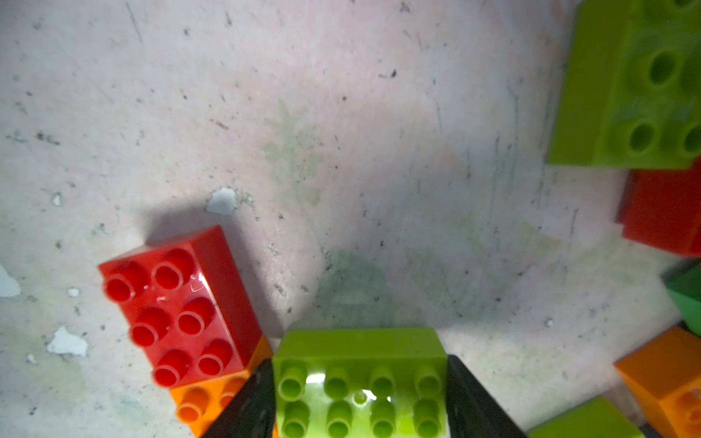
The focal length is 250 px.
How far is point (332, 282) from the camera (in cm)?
10.3
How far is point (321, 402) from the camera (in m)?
0.08
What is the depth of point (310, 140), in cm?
9.0
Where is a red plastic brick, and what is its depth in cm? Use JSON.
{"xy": [173, 285], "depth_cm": 7.7}
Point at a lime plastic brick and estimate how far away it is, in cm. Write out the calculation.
Location: (359, 380)
Edge pixels: (276, 386), (445, 382)
Span in pixels = √((445 - 276)² + (386 - 382)²) = 169 px
Real span ≈ 5.6 cm
Distance = focal length · real span / span in pixels = 250 · 5.6 / 169 = 8.3 cm
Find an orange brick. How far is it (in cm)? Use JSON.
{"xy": [200, 399], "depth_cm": 8.8}
